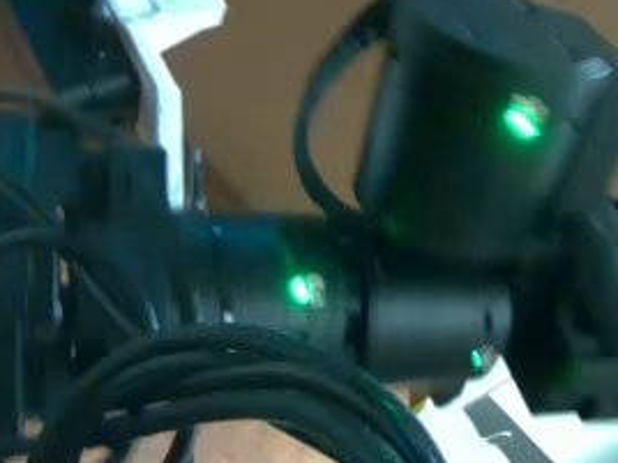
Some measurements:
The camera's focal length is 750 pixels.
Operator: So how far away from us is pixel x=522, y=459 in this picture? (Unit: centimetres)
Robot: 270.7
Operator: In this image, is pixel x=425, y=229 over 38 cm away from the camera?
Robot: no
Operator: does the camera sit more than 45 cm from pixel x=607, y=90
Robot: no
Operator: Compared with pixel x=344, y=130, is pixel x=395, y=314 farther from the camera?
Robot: no
